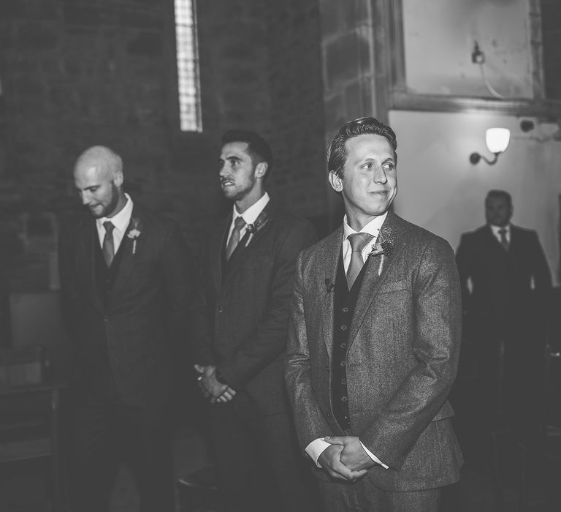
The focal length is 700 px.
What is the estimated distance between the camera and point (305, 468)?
9.26 feet

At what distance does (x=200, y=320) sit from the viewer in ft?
10.0

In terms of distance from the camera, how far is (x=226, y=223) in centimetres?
314

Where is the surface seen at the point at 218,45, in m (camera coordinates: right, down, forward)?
(-0.91, -3.05, 10.16)

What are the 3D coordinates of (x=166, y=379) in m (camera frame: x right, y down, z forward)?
(-0.50, 0.54, 3.08)

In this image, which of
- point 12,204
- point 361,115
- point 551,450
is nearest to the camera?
point 551,450

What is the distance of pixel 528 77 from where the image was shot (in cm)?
708

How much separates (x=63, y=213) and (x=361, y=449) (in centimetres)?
788

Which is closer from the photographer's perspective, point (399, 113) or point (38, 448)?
point (38, 448)

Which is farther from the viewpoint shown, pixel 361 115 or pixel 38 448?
pixel 361 115

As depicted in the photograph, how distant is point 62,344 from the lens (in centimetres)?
579

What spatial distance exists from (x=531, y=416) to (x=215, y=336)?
65.8 inches

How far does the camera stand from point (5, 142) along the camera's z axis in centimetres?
891

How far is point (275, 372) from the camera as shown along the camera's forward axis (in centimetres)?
282

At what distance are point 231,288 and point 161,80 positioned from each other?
7.52m

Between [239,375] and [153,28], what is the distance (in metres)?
8.13

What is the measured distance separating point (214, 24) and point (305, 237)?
8003mm

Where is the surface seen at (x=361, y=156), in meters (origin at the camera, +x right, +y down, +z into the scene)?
(0.23, -0.28, 1.97)

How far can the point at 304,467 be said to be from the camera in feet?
9.22

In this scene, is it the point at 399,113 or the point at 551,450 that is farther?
the point at 399,113

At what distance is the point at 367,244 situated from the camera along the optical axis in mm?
2014

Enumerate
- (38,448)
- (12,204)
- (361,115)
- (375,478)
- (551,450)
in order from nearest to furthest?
(375,478), (551,450), (38,448), (361,115), (12,204)

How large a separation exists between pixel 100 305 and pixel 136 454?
0.67 m
